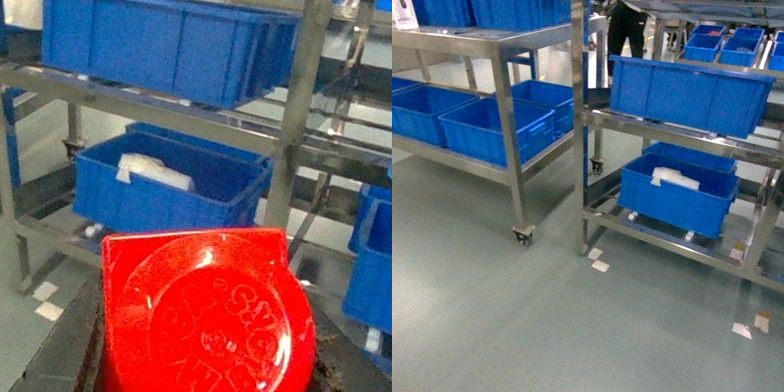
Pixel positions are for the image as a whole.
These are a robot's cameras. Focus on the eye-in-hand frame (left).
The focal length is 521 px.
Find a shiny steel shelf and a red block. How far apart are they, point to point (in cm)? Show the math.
Shiny steel shelf: pixel (145, 102), depth ≈ 96.9 cm
Red block: pixel (208, 335), depth ≈ 7.0 cm
Offset in the image plane ≈ 15.5 cm
Depth offset = 96.9 − 7.0 = 89.9 cm
Total distance = √(offset in the image plane² + depth offset²) = √(15.5² + 89.9²) = 91.2 cm
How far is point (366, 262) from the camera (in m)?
1.03
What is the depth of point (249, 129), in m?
0.89
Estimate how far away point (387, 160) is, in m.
0.81
